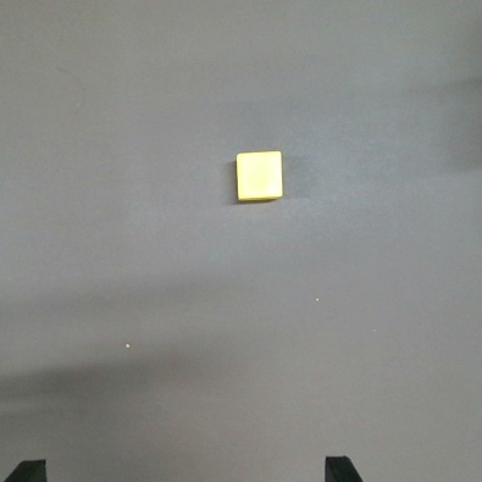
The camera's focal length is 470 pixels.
What's the yellow block's width?
(a) 3.0 cm
(b) 2.0 cm
(c) 4.6 cm
c
Estimate how far from the lens the yellow block is.
(a) 303.3 cm
(b) 51.4 cm
(c) 92.9 cm
(d) 167.8 cm
b
